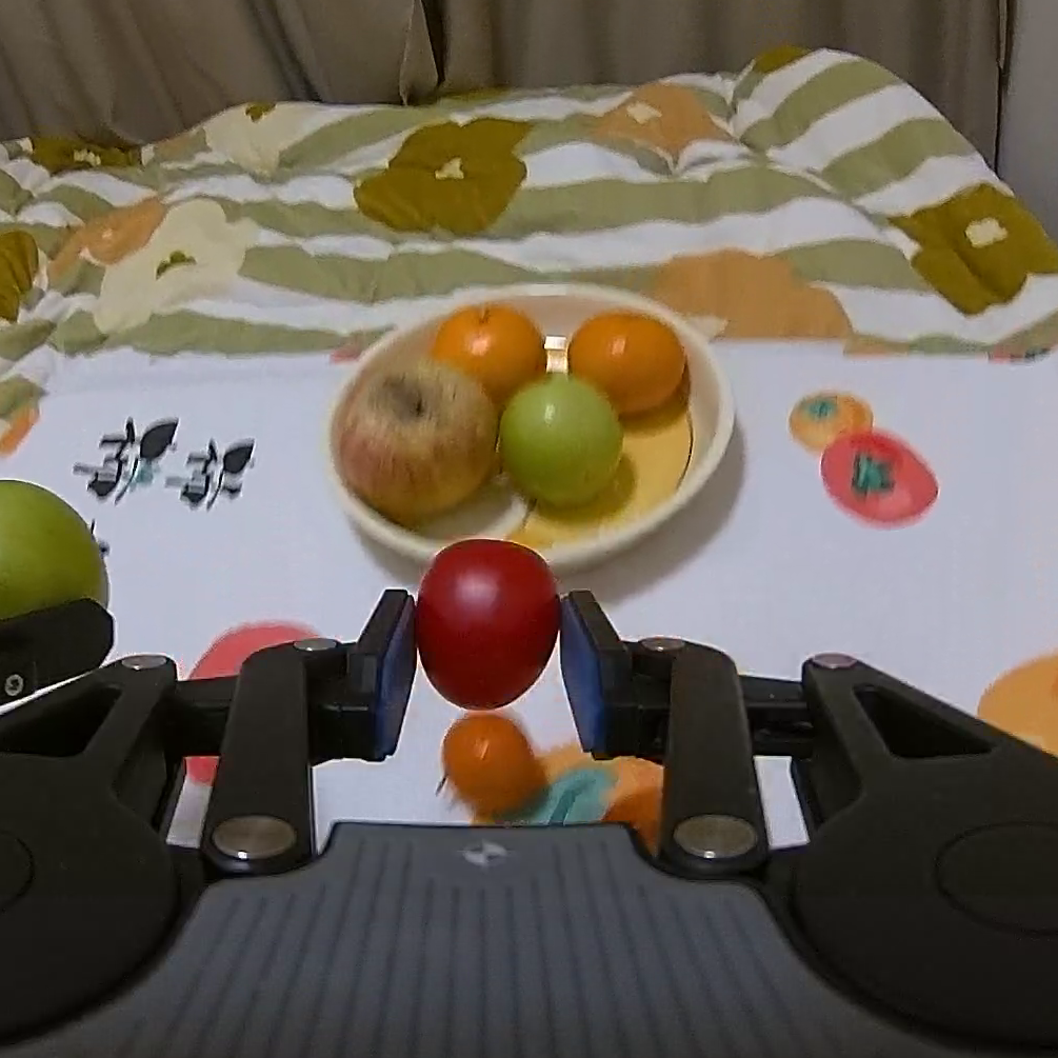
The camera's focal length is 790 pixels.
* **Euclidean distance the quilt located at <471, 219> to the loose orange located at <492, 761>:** 80 cm
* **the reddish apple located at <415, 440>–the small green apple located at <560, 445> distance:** 6 cm
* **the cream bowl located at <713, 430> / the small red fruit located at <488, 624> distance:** 24 cm
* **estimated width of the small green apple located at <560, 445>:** 6 cm
